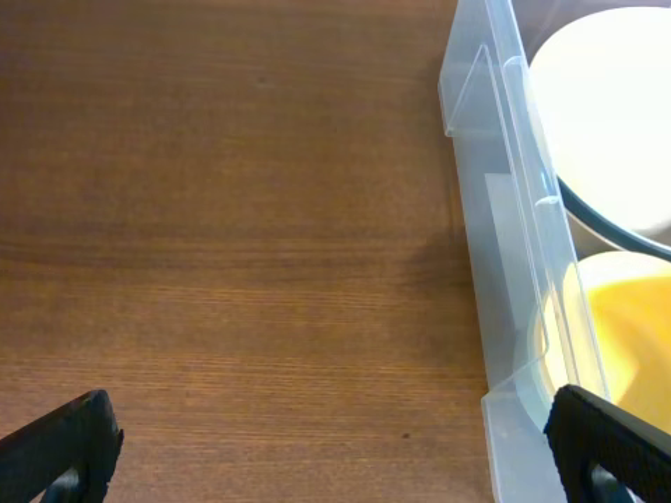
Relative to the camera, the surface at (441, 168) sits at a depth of 35.7 centimeters.
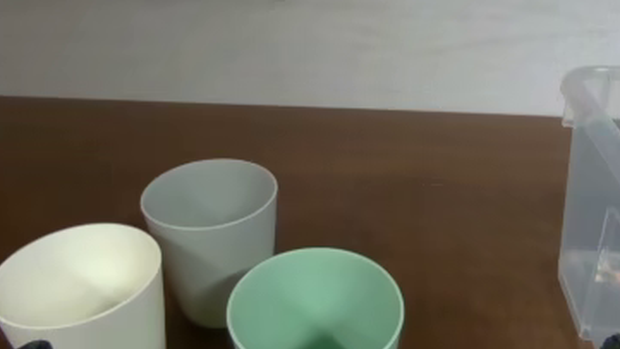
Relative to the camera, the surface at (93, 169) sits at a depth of 53.5 centimeters.
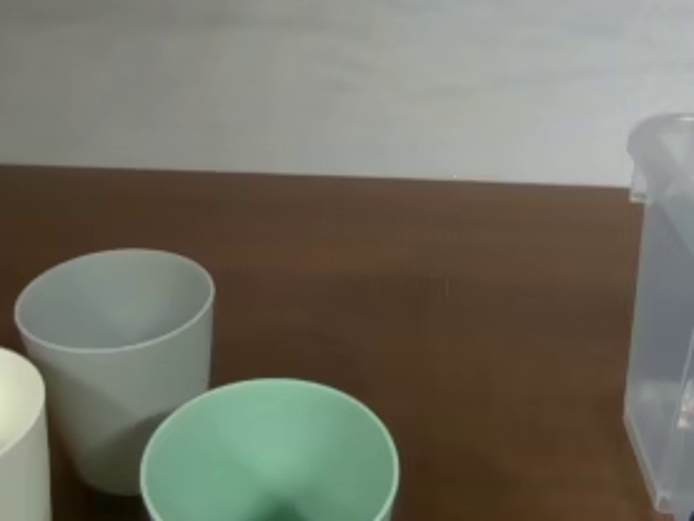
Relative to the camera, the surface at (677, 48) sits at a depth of 57.7 centimeters.
